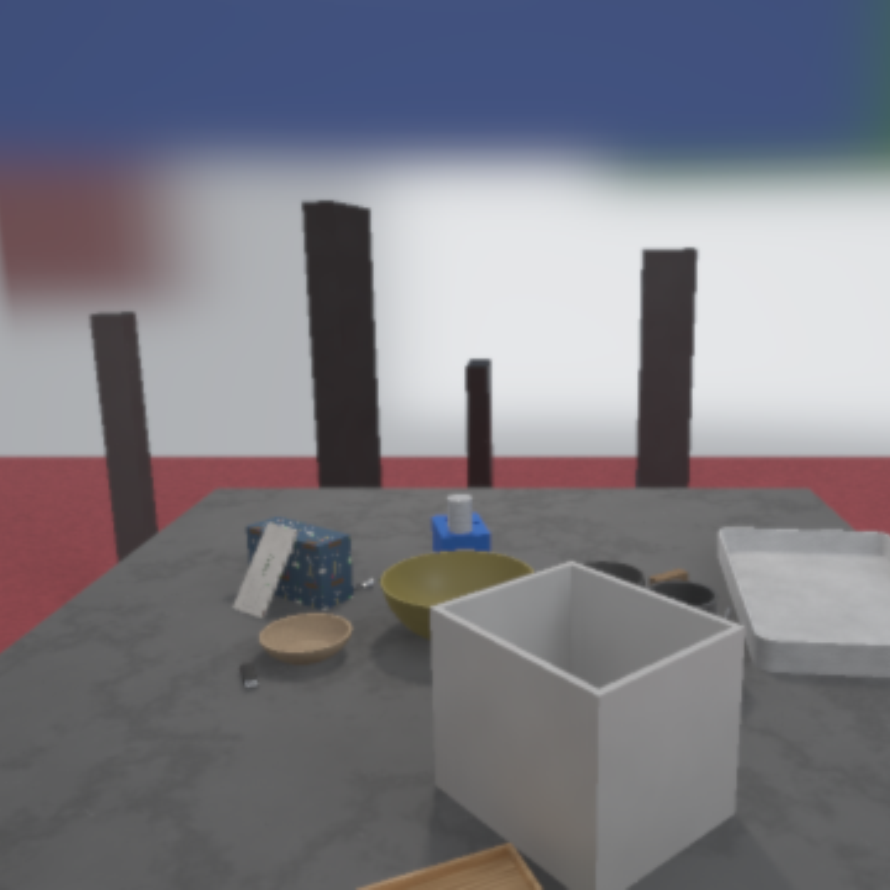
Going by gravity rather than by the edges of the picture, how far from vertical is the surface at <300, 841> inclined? 90°.
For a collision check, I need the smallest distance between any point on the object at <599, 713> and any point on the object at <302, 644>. 9.5 in.
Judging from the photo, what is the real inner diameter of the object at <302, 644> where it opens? 3.6 in.
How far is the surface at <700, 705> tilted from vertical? 0°.
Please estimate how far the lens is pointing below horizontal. 13°.
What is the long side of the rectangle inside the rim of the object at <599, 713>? 6.8 in.
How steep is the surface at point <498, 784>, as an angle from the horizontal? 90°.
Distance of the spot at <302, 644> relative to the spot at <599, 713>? 20.3 in.
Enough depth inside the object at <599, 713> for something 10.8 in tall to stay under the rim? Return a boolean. False
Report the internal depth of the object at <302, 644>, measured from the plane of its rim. 0.9 in.
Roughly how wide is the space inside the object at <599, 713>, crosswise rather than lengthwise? 5.6 in.
